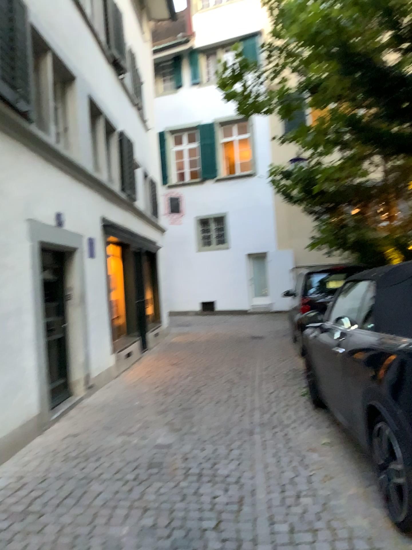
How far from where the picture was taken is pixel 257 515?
2.69 meters

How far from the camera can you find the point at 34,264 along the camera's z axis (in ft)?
14.8

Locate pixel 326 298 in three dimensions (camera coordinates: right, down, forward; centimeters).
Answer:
(113, 28, 425)

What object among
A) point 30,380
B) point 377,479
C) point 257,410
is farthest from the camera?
point 257,410

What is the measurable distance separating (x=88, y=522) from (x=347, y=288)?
247cm

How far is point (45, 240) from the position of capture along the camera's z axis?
4.89m

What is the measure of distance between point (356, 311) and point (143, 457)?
2.02m

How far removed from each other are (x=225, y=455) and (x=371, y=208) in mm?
2348

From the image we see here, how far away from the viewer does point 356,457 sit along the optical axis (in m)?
3.37

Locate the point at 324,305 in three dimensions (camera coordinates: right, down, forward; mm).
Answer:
(1113, 337, 4273)

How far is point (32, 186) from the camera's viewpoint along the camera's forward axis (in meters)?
4.57

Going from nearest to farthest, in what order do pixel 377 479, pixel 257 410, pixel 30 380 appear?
pixel 377 479
pixel 30 380
pixel 257 410

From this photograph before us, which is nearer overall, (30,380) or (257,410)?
(30,380)

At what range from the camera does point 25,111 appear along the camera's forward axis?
13.8ft

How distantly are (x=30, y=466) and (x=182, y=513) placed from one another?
1.48 metres

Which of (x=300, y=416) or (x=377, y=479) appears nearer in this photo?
(x=377, y=479)

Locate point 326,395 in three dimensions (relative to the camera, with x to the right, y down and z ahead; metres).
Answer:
(1.07, 1.12, 4.05)

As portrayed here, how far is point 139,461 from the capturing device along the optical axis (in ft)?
11.7

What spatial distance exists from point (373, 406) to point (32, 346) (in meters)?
3.14

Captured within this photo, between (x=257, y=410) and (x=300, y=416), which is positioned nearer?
(x=300, y=416)

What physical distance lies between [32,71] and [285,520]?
4452 millimetres

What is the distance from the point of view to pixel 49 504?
288cm

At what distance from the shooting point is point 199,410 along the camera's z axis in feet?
16.3
